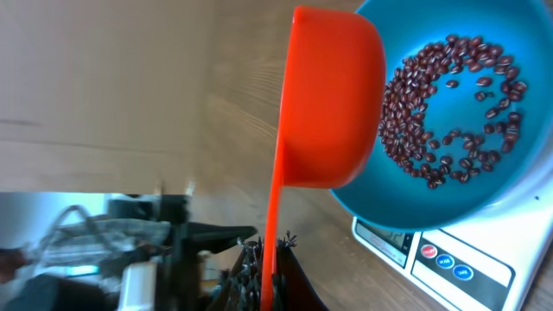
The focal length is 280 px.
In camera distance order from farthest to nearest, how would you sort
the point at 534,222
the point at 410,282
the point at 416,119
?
the point at 410,282
the point at 416,119
the point at 534,222

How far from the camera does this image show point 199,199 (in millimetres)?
899

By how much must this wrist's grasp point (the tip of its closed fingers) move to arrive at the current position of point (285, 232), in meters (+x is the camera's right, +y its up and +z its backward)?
(0.019, -0.095, -0.370)

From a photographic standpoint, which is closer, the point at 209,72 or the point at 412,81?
the point at 412,81

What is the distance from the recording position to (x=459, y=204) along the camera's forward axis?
191 mm

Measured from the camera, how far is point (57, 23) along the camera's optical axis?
662mm

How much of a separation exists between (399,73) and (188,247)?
0.889 feet

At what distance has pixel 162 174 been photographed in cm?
92.0

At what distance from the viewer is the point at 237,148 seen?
0.67m

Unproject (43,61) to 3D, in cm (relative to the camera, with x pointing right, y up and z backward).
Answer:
(-56.4, 22.6, -67.9)

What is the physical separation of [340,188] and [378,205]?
0.03 metres

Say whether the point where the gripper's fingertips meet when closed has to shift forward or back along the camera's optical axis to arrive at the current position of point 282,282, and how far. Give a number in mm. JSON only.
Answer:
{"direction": "back", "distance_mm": 28}

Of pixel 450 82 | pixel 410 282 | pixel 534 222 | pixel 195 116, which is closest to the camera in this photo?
pixel 534 222

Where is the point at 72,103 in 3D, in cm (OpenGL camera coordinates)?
(-53.9, 13.6, -74.0)

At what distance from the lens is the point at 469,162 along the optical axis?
197 millimetres

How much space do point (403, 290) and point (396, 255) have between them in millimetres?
41

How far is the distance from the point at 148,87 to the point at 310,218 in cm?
65.7

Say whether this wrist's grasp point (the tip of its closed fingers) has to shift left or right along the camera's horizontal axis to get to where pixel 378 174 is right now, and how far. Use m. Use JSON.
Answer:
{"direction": "right", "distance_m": 0.093}

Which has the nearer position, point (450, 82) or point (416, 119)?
point (450, 82)

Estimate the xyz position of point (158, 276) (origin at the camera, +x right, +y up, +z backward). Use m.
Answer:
(-0.103, -0.108, -0.247)

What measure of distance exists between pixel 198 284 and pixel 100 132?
2.225 feet

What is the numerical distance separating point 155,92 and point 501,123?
33.12 inches

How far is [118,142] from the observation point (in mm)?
830

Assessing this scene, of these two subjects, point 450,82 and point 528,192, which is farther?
point 450,82

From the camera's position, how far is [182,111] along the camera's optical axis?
89.7cm

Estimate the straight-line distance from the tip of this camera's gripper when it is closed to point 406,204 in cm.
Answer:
15.7

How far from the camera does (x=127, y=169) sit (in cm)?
86.4
